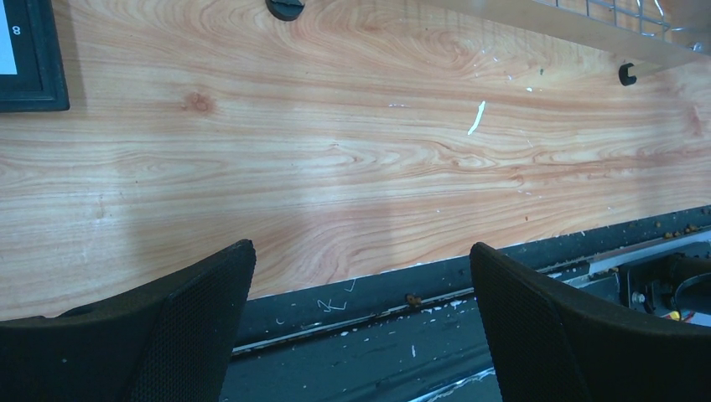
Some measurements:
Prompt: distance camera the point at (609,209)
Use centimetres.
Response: About 38.0 cm.

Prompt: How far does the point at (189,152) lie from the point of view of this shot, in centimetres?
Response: Its depth is about 19.9 cm.

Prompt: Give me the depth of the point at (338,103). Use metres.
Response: The depth is 0.239 m.

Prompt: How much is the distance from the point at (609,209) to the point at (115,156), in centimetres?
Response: approx 43.7 cm

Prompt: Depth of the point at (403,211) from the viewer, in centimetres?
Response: 26.2 cm or so.

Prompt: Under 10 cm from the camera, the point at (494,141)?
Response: no

